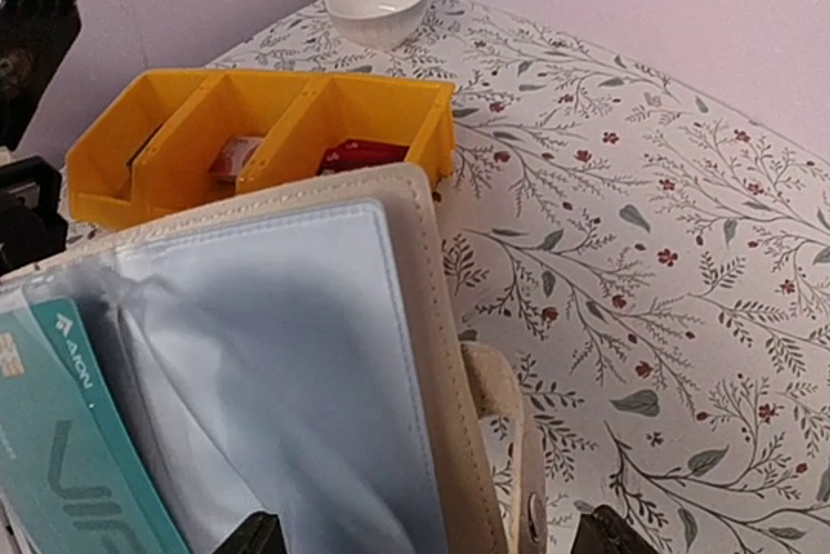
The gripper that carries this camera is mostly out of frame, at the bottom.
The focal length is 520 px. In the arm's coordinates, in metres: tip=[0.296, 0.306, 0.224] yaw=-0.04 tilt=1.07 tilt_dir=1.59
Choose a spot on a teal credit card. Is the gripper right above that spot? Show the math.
Teal credit card: pixel (19, 371)
Going straight down, the gripper lands at: (437, 545)
Error right in the picture ≈ -0.099 m
Error up in the picture ≈ 0.028 m
Picture right, in the arm's axes = (cos(yaw), sin(yaw)) = (cos(-0.04), sin(-0.04)) = (0.999, -0.040)
Picture up, in the arm's axes = (-sin(yaw), cos(yaw)) = (0.040, 0.999)
Move = error right * picture right + error up * picture up = -0.099 * (0.999, -0.040) + 0.028 * (0.040, 0.999) = (-0.098, 0.032) m
Target = tip + move = (0.296, 0.306) + (-0.098, 0.032) = (0.198, 0.338) m
Length of the move = sqrt((-0.098)^2 + 0.032^2) = 0.103 m
Lined up (within 0.02 m)? 0.103 >= 0.02, so no
